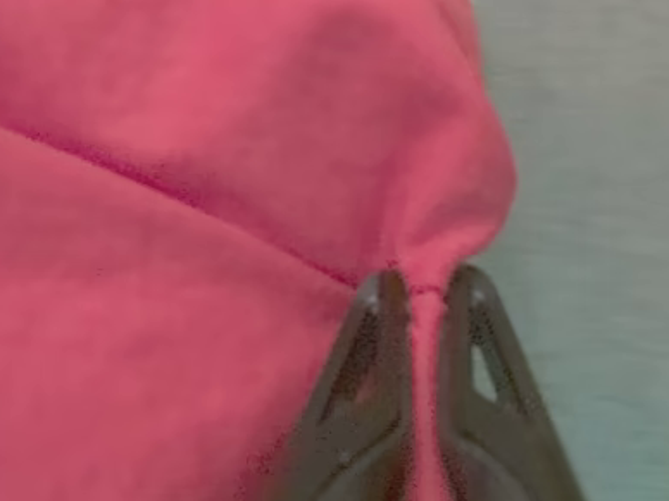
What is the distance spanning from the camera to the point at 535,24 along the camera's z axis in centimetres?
17.7

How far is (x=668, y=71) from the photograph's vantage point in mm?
177

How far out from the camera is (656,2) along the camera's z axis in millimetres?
188

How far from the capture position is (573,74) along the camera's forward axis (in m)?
0.17

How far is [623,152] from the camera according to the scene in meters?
0.16
